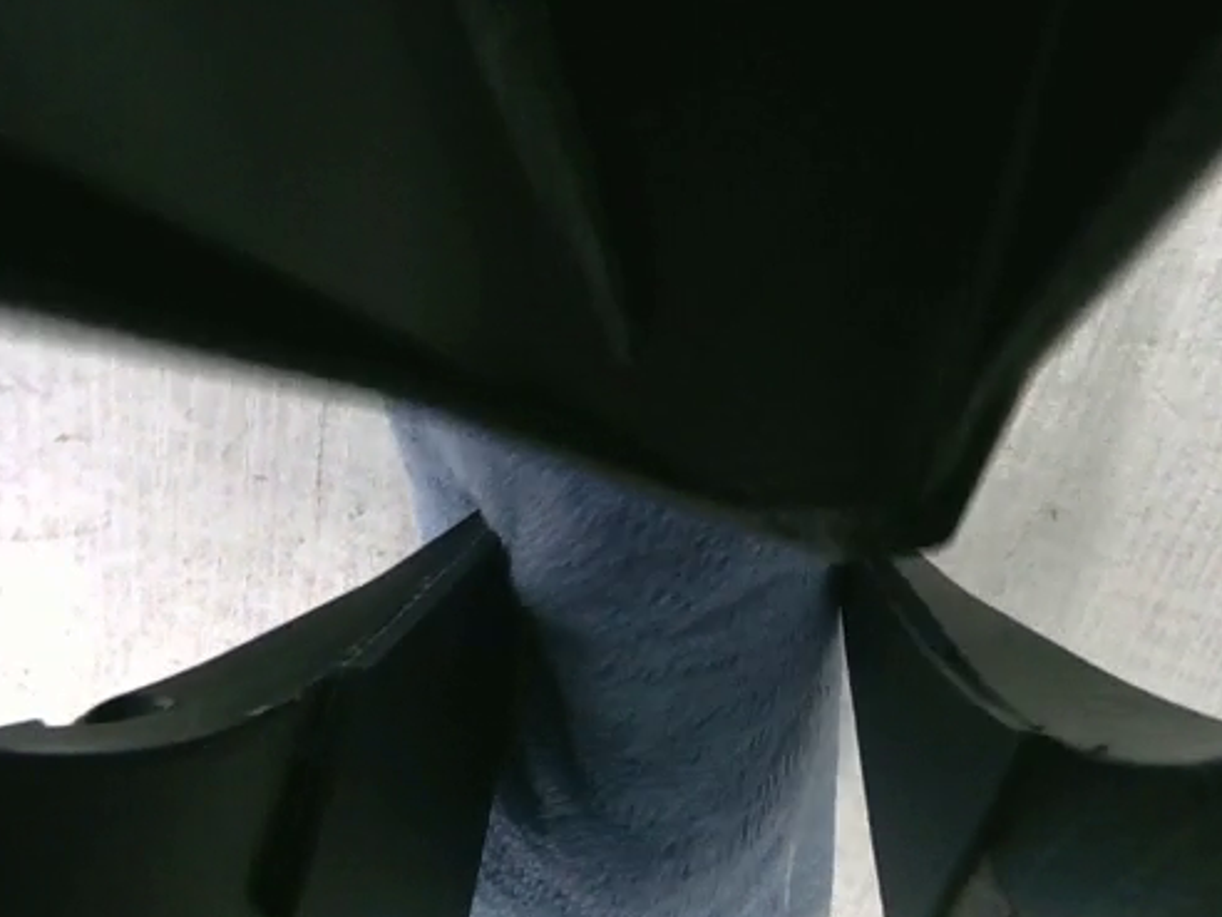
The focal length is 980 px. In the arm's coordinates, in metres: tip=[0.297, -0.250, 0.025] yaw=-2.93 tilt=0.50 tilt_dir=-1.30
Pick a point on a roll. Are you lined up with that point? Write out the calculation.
Roll: pixel (659, 781)
Going straight down, the gripper lands at: (682, 531)
Offset right in the image ~ -0.001 m
Offset up in the image ~ -0.022 m
Image right, in the arm's axes = (cos(yaw), sin(yaw)) = (cos(-2.93), sin(-2.93)) = (-0.978, -0.210)
Image up, in the arm's axes = (-sin(yaw), cos(yaw)) = (0.210, -0.978)
Move = offset right * image right + offset up * image up = -0.001 * (-0.978, -0.210) + (-0.022) * (0.210, -0.978) = (-0.004, 0.022) m
Target = tip + move = (0.297, -0.250) + (-0.004, 0.022) = (0.293, -0.228) m
Distance to move = sqrt((-0.004)**2 + 0.022**2) = 0.022 m
Lined up (within 0.02 m)? 0.022 >= 0.02, so no
